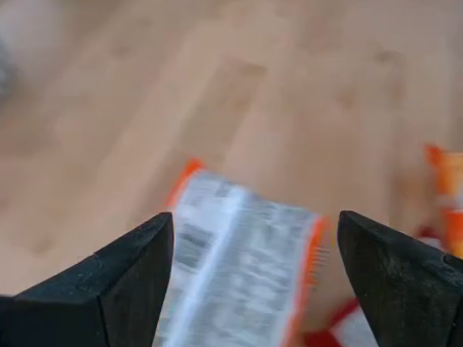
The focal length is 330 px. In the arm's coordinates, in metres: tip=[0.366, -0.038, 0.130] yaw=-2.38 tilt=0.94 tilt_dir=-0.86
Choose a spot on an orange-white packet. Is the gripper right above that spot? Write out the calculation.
Orange-white packet: at (240, 257)
Where the gripper would land: (233, 302)
Offset right in the picture ≈ 0.004 m
Offset up in the picture ≈ 0.028 m
Picture right, in the arm's axes = (cos(yaw), sin(yaw)) = (cos(-2.38), sin(-2.38)) = (-0.724, -0.690)
Picture up, in the arm's axes = (-sin(yaw), cos(yaw)) = (0.690, -0.724)
Move = offset right × picture right + offset up × picture up = 0.004 × (-0.724, -0.690) + 0.028 × (0.690, -0.724) = (0.016, -0.023) m
Goal = tip + move = (0.366, -0.038) + (0.016, -0.023) = (0.382, -0.061) m
Length of the move = √(0.016² + (-0.023)²) = 0.028 m
Lined up (within 0.02 m)? 0.028 ≥ 0.02, so no
